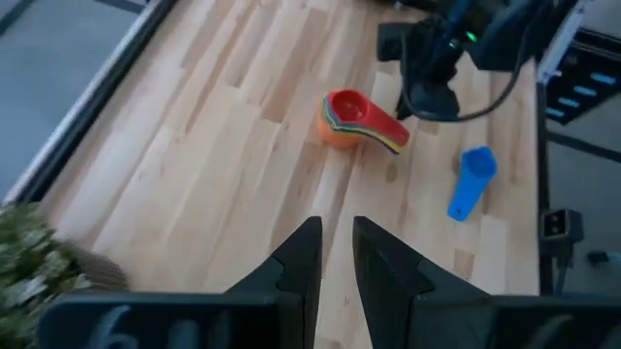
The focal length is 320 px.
Operator: Please work out how wide the blue cup is.
Robot: Approximately 45 mm.
